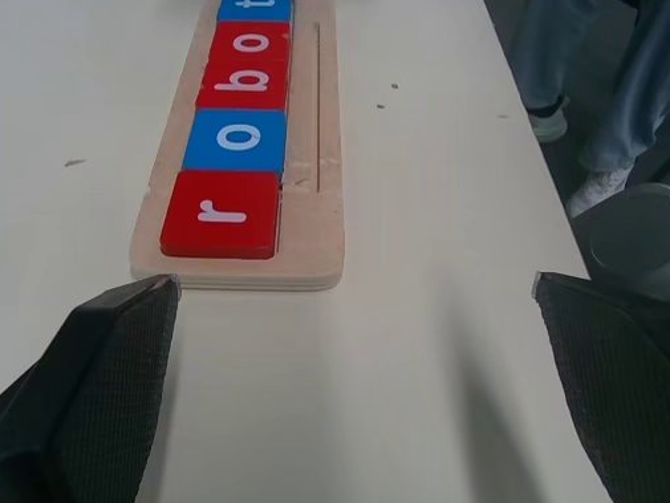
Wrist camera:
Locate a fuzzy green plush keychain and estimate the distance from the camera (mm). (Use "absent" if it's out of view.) absent
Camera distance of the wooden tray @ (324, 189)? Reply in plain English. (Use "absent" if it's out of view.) Its depth is about 189 mm.
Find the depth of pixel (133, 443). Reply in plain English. The camera is 77 mm from pixel (133, 443).
